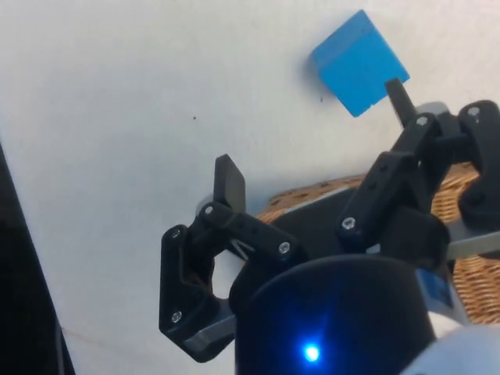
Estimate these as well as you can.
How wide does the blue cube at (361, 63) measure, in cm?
~5.1 cm
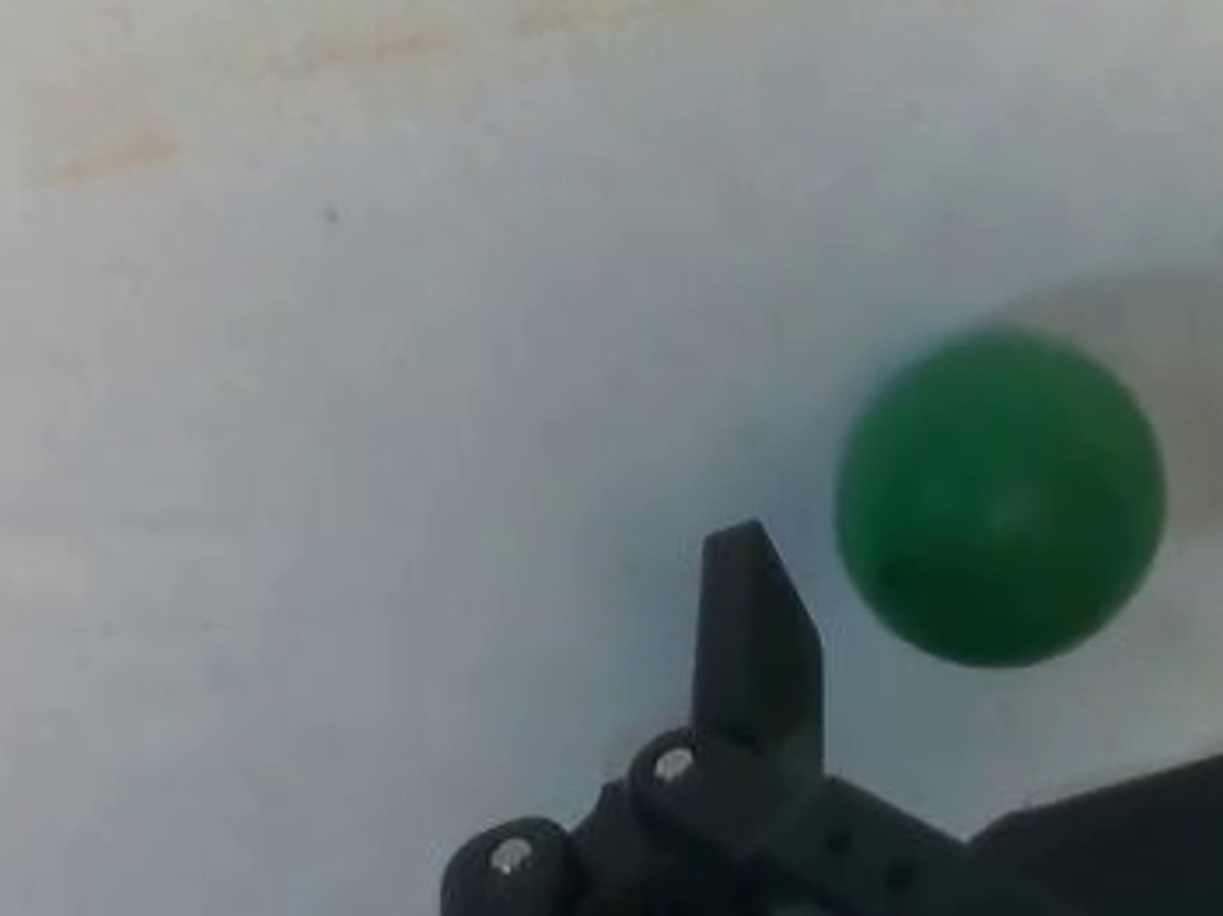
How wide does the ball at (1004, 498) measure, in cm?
~4.2 cm
